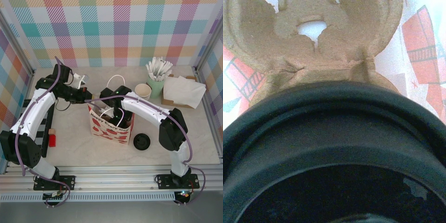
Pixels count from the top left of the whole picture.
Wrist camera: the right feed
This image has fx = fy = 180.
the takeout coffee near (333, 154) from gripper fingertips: 0.032 m
